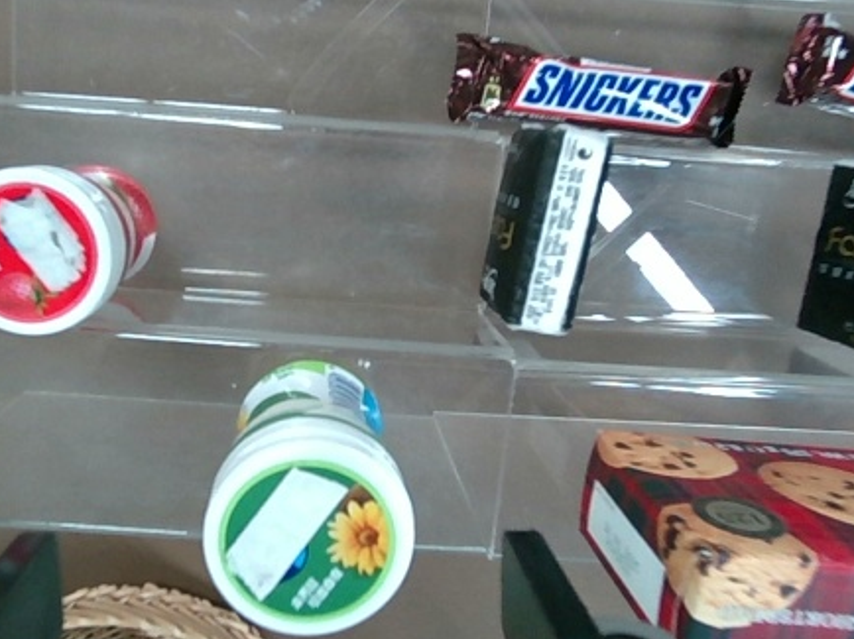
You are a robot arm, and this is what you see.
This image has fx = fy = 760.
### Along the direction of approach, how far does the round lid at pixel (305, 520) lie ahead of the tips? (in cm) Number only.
3.6

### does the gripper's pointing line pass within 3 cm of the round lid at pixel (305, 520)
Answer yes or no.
yes

